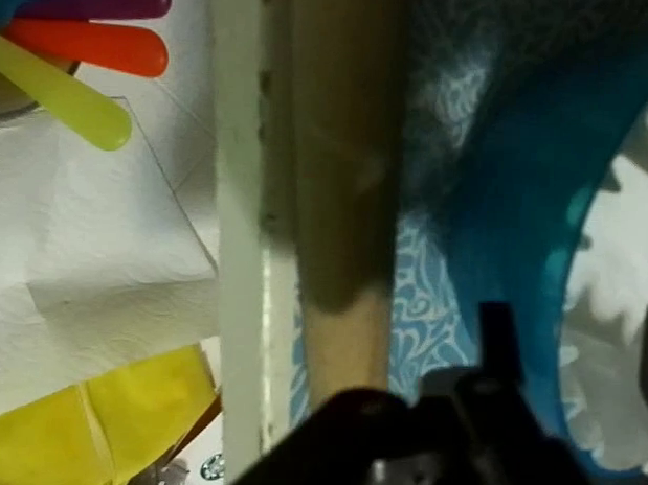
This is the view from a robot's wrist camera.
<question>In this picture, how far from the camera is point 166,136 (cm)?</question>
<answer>53.7 cm</answer>
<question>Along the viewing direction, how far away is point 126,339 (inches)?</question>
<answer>20.8 in</answer>
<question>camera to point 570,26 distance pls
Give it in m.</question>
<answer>0.191 m</answer>
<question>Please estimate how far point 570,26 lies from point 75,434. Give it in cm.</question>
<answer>44.9 cm</answer>
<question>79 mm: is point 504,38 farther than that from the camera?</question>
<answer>Yep</answer>
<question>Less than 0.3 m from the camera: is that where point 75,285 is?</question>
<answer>Nope</answer>
